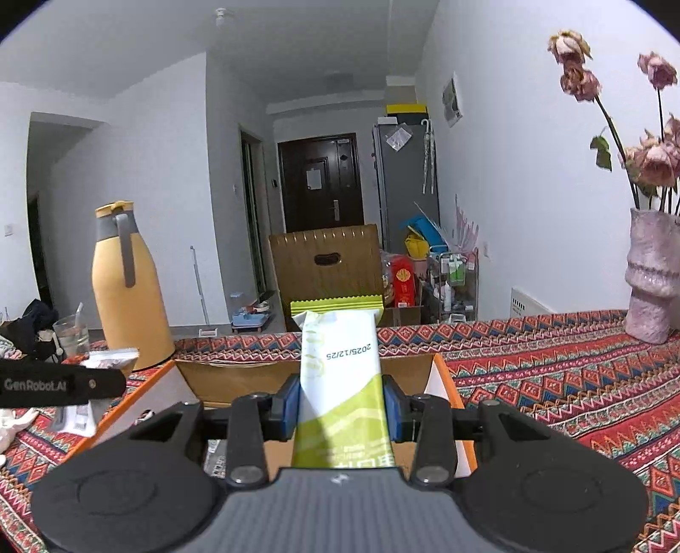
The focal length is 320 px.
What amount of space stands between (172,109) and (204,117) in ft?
1.300

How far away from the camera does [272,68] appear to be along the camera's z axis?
8.936ft

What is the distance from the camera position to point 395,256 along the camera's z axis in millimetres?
2038

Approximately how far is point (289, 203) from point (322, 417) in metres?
4.848

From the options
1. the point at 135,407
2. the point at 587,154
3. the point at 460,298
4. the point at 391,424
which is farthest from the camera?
the point at 460,298

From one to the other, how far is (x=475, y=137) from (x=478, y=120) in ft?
0.388

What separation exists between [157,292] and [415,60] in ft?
10.978

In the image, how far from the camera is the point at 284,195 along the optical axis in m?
4.580

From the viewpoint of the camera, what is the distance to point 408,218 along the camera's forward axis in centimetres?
284.3

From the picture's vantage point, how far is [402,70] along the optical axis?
2.757 m

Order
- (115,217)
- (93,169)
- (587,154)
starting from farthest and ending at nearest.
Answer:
1. (93,169)
2. (587,154)
3. (115,217)

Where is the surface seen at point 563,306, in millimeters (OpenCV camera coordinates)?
(781, -3, 912)

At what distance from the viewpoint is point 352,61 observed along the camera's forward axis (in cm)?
273.0

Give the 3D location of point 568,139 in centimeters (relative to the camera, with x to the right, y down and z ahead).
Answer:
(72.9, -53.8, 71.4)

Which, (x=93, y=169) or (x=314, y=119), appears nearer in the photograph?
(x=93, y=169)

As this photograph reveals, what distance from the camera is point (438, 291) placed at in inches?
77.71

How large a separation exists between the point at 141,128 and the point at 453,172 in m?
2.880

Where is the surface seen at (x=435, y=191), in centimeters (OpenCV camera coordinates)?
(88.9, -108.6, 275.2)

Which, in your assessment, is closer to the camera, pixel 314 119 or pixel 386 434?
pixel 386 434

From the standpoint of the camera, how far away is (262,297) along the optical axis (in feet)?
12.543

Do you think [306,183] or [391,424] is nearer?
[391,424]

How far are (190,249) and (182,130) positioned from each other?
1123mm

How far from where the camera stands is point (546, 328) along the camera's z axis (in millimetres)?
502
